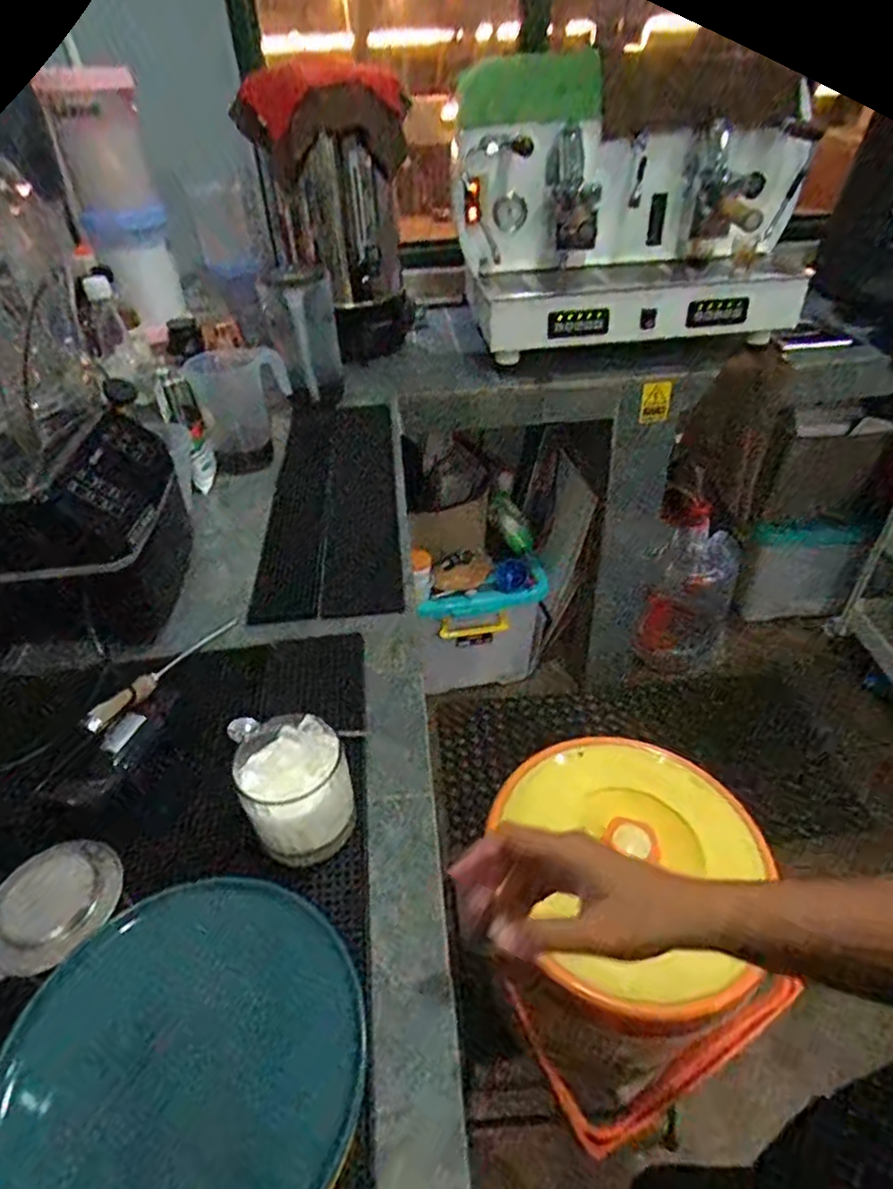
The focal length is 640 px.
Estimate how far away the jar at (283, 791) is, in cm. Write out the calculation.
Edge pixels: (294, 713), (294, 868)
Real size ≈ 12.3 cm
Apparent size = 868 - 713 = 155 px
Depth = focal length × real size / apparent size = 640 × 12.3 / 155 = 50.8 cm
